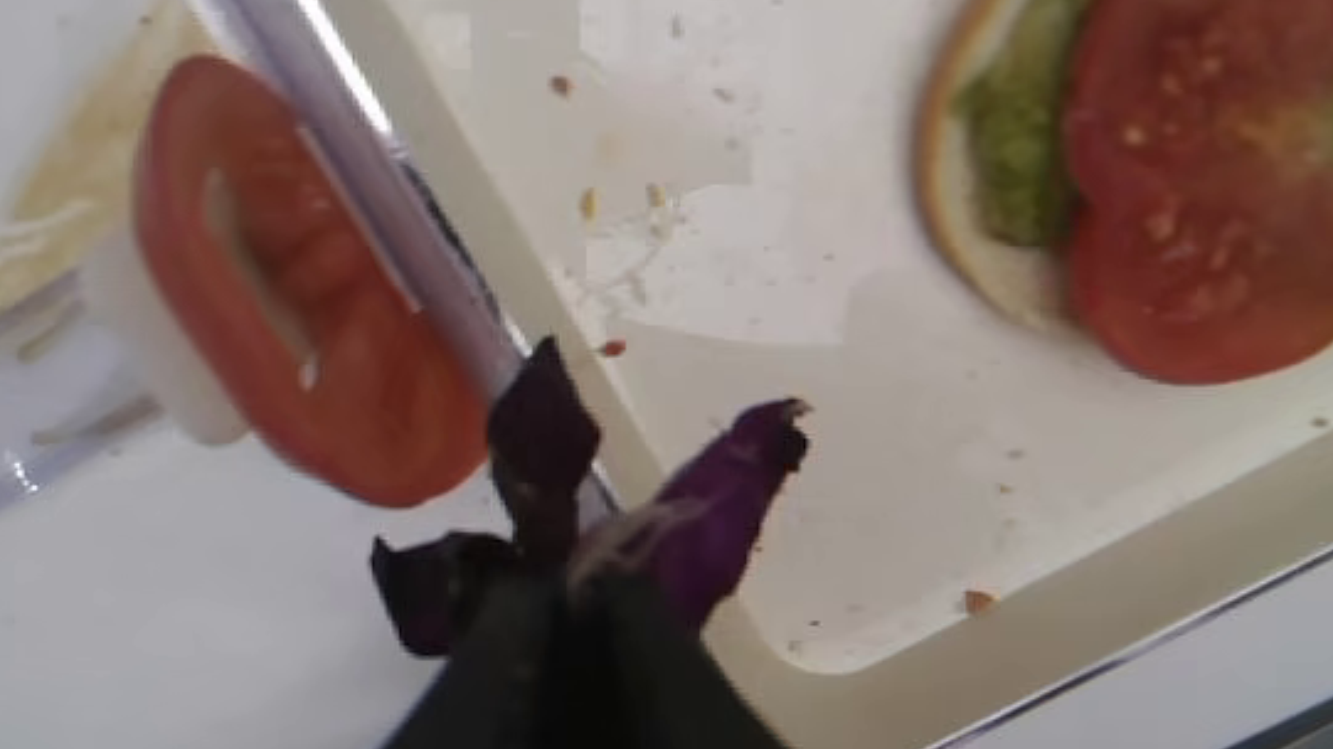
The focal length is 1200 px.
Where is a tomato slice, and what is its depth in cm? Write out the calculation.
Pixel: (338, 375)
Edges: (157, 100), (424, 499)
Size in pixels = sqrt((424 - 157)**2 + (499 - 100)**2) = 480 px
Actual size ~ 8.4 cm
Distance = focal length * actual size / size in pixels = 1200 * 8.4 / 480 = 21.0 cm
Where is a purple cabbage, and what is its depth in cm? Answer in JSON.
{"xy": [691, 540], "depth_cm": 12.6}
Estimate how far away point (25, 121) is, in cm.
23.5
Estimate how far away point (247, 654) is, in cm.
27.7
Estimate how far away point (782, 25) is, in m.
0.233
